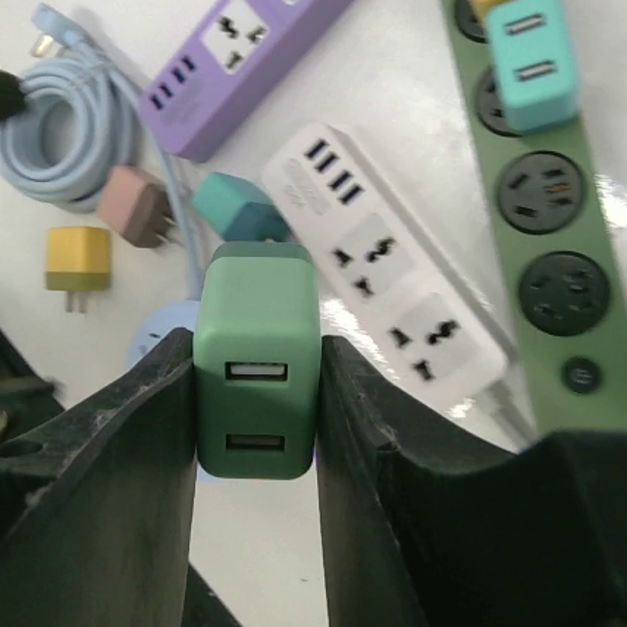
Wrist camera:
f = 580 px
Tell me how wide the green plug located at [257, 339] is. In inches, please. 1.0 inches
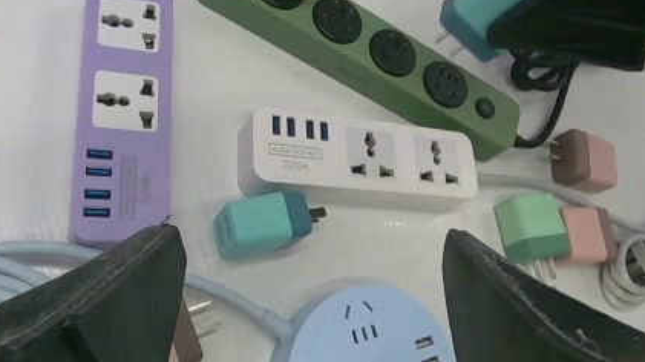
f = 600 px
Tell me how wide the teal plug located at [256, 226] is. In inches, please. 1.2 inches
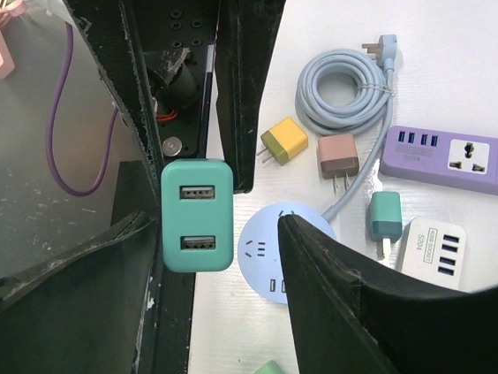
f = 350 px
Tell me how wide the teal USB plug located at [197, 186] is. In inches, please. 1.0 inches
